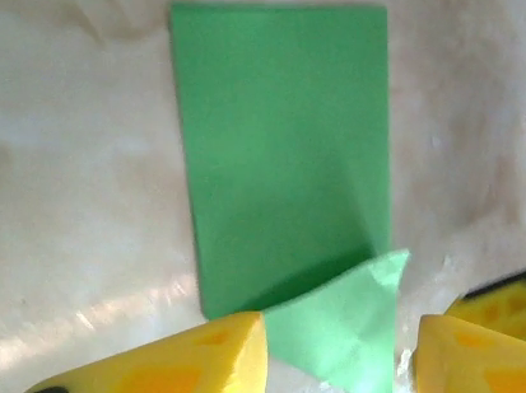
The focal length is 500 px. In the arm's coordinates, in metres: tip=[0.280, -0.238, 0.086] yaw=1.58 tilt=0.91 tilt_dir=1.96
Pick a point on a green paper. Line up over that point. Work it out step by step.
Green paper: at (283, 87)
Going straight down, the gripper lands at: (141, 248)
Gap right in the image ≈ 0.054 m
Gap up in the image ≈ 0.045 m
Image right, in the arm's axes = (cos(yaw), sin(yaw)) = (cos(1.58), sin(1.58)) = (-0.009, 1.000)
Image up, in the arm's axes = (-sin(yaw), cos(yaw)) = (-1.000, -0.009)
Move = gap right × image right + gap up × image up = 0.054 × (-0.009, 1.000) + 0.045 × (-1.000, -0.009) = (-0.045, 0.054) m
Target = tip + move = (0.280, -0.238) + (-0.045, 0.054) = (0.235, -0.184) m
Length of the move = √((-0.045)² + 0.054²) = 0.070 m
Already lined up (within 0.02 m)? 0.070 ≥ 0.02, so no
